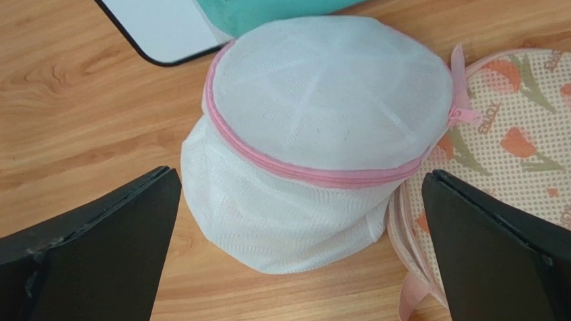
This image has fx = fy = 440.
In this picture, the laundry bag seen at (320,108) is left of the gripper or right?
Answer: Right.
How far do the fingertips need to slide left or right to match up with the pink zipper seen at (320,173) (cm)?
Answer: Right 1.1 cm.
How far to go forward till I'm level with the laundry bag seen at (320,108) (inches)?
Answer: 3.3 in.
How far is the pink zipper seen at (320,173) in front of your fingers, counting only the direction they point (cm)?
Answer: 4.6 cm.
